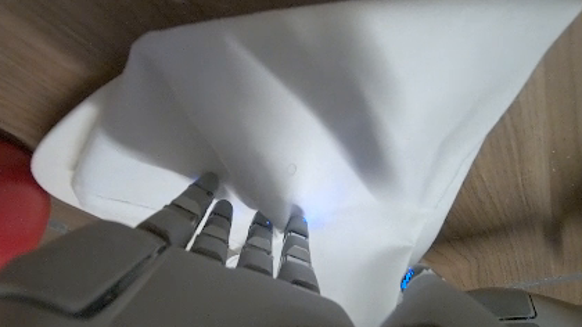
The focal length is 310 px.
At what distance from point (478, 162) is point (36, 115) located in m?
0.260

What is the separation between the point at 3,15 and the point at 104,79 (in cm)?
4.0

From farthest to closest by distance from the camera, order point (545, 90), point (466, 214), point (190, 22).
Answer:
point (466, 214), point (545, 90), point (190, 22)

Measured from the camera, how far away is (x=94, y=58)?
14.1cm

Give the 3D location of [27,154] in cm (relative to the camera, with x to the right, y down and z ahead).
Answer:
(-16.1, -0.5, 18.1)

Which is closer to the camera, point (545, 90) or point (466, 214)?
point (545, 90)

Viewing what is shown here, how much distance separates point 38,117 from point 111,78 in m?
0.057

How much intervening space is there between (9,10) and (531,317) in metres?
0.344

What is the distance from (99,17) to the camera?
0.128 m

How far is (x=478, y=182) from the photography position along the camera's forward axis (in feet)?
0.706

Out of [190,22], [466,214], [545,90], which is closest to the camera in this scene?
[190,22]

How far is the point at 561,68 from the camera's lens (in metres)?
0.152

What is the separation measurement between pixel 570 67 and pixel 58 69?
23.7cm

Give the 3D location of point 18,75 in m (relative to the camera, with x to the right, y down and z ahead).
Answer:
(-0.131, -0.039, 0.147)

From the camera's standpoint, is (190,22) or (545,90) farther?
(545,90)

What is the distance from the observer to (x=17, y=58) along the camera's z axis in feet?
0.461

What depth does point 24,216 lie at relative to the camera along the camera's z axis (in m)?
0.165

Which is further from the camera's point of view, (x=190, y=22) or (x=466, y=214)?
(x=466, y=214)

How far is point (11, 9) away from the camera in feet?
0.409

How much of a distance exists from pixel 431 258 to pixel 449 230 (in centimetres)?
5.3

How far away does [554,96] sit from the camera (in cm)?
16.4

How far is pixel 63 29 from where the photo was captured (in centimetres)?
13.2

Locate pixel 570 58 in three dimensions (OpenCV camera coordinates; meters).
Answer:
(0.124, -0.042, 0.148)
